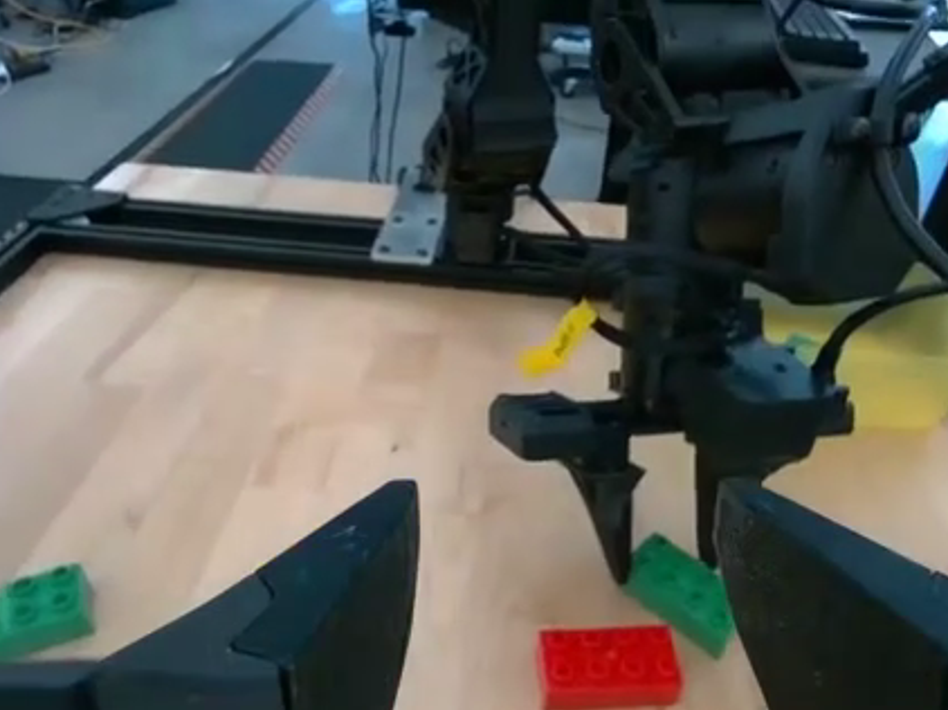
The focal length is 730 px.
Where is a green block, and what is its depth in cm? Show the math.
Position in the image: (39, 605)
Edge pixels: (24, 579), (45, 648)
Apparent size = √((45 − 24)² + (648 − 579)²) = 72 px
True size ≈ 3.4 cm
Distance from the camera = focal length × true size / apparent size = 730 × 3.4 / 72 = 34.5 cm
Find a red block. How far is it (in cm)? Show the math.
Position in the image: (609, 668)
Edge pixels: (540, 671), (677, 665)
Apparent size = √((677 − 540)² + (671 − 665)²) = 137 px
True size ≈ 6.3 cm
Distance from the camera = focal length × true size / apparent size = 730 × 6.3 / 137 = 33.6 cm
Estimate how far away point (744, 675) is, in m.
0.35
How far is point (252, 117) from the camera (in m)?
3.08
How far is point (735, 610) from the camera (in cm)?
9.8
